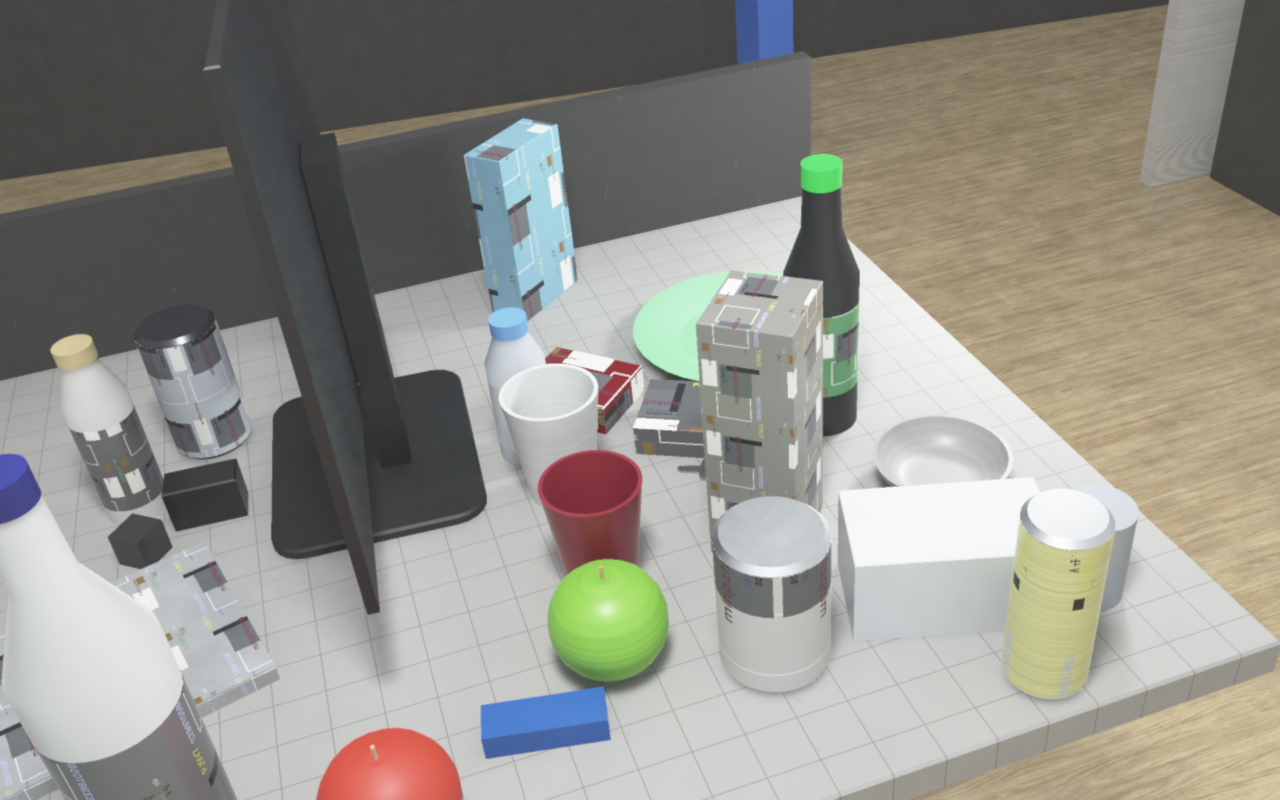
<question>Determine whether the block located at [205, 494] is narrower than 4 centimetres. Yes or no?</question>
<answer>No</answer>
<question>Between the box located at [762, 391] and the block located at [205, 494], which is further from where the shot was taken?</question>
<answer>The block</answer>
